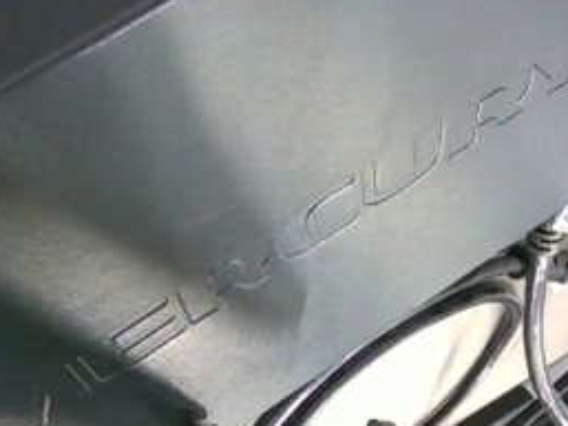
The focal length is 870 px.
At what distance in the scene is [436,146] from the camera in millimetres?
121

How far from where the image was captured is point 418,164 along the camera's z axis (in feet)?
0.397

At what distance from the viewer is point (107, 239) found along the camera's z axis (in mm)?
93

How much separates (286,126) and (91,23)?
0.097ft

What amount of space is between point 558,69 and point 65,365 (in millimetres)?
78

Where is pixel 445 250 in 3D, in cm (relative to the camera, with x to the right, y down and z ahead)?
(2.8, 0.7, 15.1)

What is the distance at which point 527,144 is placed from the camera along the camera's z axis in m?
0.138

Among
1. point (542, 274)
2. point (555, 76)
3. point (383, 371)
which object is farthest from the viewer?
point (383, 371)

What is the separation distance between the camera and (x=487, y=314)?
0.913ft

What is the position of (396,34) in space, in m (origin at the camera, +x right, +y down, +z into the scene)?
(0.012, -0.019, 0.097)

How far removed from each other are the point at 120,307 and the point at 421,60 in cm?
4.6

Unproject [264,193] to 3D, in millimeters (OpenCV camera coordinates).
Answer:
(-2, -2, 104)

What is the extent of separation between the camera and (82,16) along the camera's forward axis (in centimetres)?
7.3

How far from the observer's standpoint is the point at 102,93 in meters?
0.078

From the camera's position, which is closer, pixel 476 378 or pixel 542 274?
pixel 542 274

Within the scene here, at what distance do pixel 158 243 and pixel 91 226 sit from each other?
0.011 m

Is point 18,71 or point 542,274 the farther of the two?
point 542,274

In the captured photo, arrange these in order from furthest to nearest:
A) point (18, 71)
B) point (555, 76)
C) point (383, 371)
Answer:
point (383, 371) > point (555, 76) > point (18, 71)

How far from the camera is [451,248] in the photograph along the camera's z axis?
15.1 centimetres

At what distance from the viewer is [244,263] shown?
113 mm

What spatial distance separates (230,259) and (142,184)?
0.024 metres
